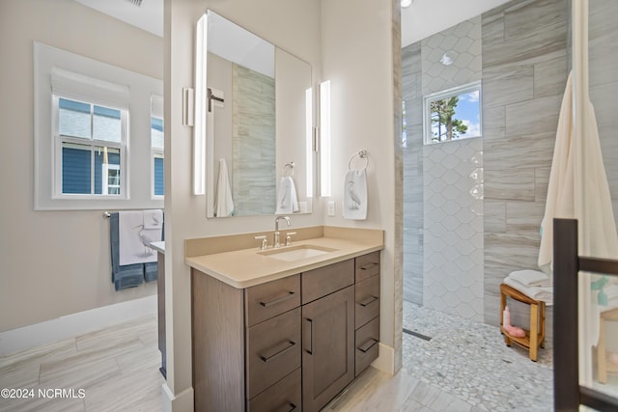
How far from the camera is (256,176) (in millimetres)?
1748

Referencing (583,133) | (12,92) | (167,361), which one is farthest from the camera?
(12,92)

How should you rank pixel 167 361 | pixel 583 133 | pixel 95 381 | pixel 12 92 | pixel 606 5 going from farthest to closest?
pixel 12 92 > pixel 95 381 > pixel 167 361 > pixel 606 5 > pixel 583 133

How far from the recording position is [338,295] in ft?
4.67

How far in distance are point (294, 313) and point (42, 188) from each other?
248cm

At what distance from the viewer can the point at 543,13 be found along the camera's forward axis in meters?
2.07

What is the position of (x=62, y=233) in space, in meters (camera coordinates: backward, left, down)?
(-2.22, 2.21, 0.24)

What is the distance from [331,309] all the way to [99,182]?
2584 mm

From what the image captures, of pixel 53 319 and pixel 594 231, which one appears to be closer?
pixel 594 231

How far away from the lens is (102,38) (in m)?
2.42

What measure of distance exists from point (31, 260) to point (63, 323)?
2.00 ft

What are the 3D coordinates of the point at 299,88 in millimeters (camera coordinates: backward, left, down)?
(-2035, 75, -965)

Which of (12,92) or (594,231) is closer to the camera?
(594,231)

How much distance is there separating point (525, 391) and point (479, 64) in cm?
268

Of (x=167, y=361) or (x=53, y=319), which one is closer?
(x=167, y=361)

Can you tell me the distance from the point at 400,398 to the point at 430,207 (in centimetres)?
184

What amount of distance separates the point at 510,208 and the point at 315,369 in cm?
219

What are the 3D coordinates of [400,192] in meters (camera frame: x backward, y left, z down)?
(-1.79, -0.66, -0.10)

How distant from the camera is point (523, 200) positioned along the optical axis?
2178 millimetres

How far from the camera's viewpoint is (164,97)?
1.35 meters

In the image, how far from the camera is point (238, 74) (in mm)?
1638

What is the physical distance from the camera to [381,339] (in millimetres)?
1792

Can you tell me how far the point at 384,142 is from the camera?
179 cm
